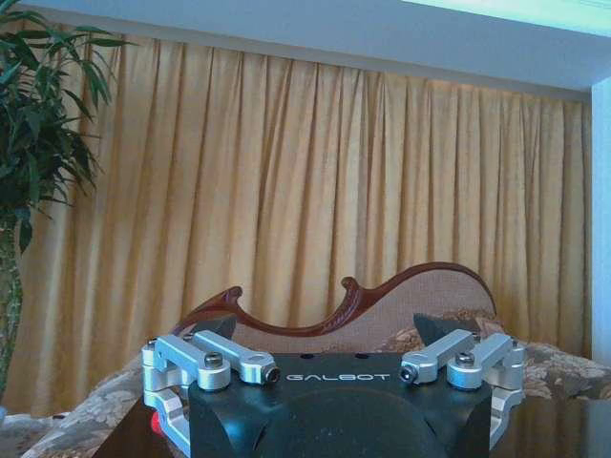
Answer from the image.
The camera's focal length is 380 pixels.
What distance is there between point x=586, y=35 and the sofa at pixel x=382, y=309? Approximately 1.69 meters.
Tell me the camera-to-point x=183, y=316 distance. Approximately 2.25 meters.
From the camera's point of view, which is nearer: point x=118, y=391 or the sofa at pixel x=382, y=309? Point x=118, y=391.
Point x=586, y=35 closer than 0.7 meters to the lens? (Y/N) N.
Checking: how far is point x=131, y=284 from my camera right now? Approximately 2.19 meters.
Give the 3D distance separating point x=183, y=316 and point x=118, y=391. Approximately 1.12 meters.
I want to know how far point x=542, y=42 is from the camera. Approximately 1.94 meters.
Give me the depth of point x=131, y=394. Approximately 1.12 meters.
